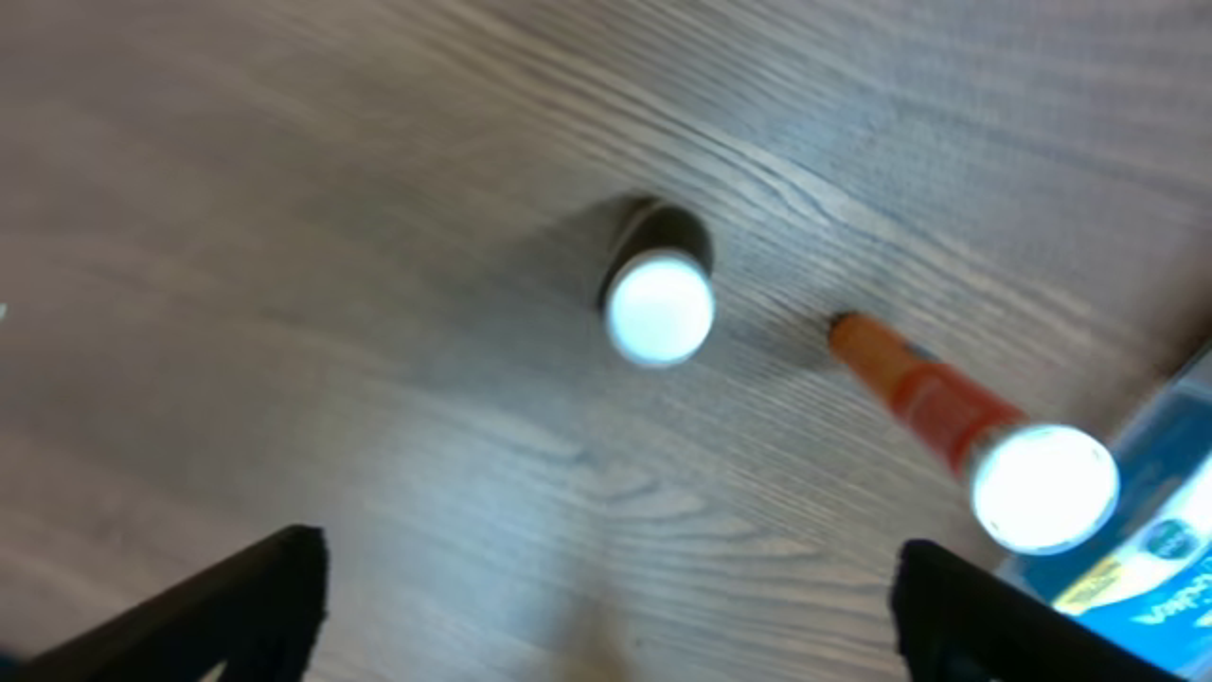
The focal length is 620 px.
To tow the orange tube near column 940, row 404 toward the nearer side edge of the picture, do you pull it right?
yes
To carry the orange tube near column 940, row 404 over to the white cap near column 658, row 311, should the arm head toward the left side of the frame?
yes
